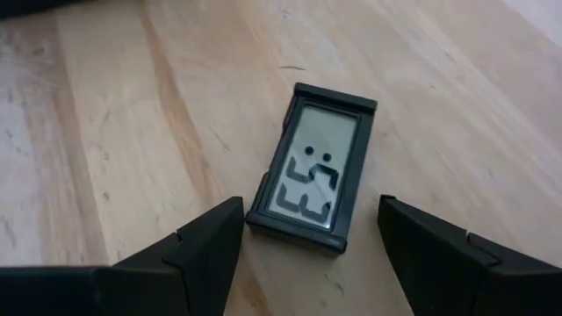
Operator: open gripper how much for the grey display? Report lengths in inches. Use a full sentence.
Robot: The true width of the grey display is 1.3 inches.
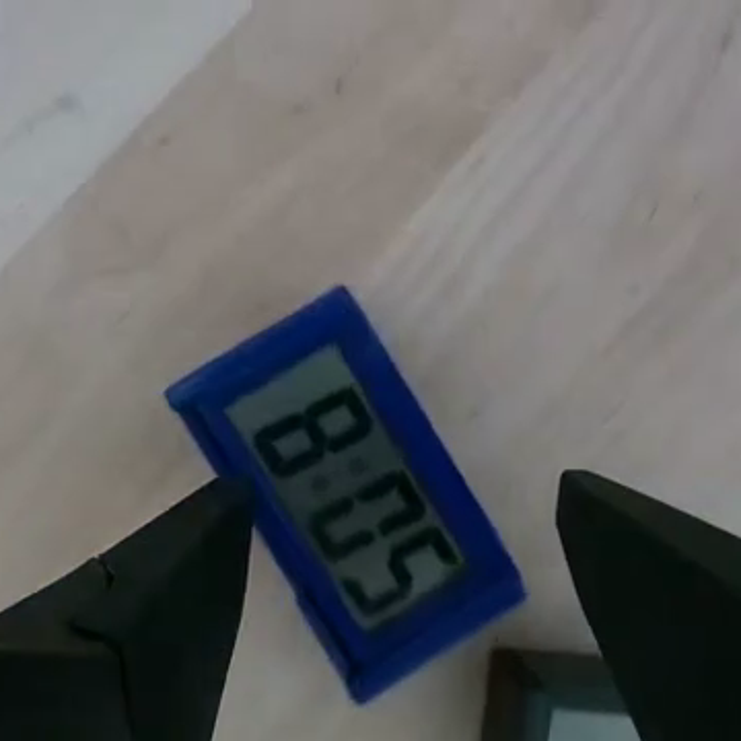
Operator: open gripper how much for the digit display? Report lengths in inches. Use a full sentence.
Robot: The true width of the digit display is 1.3 inches.
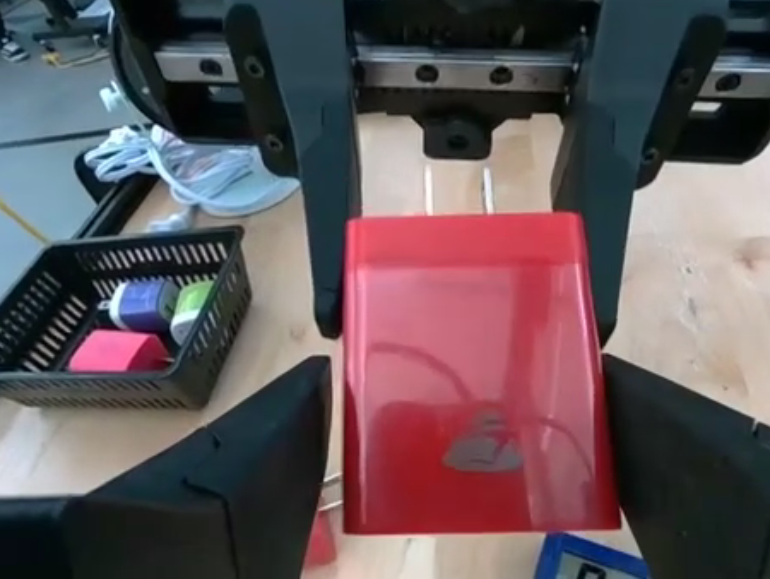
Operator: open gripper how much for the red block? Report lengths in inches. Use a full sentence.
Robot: The true width of the red block is 1.8 inches.
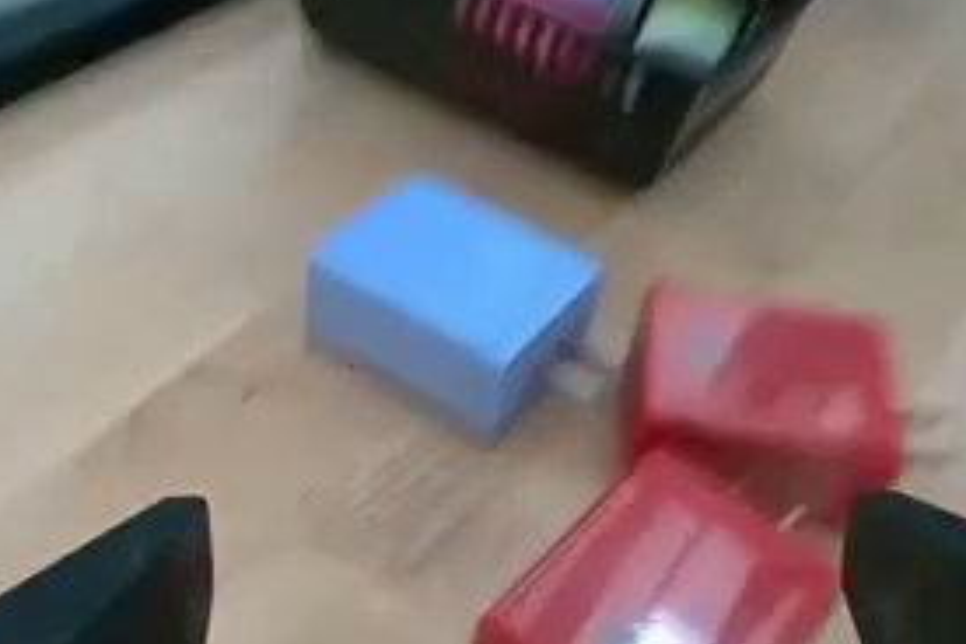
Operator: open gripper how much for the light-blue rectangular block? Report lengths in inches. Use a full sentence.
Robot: The true width of the light-blue rectangular block is 2.4 inches.
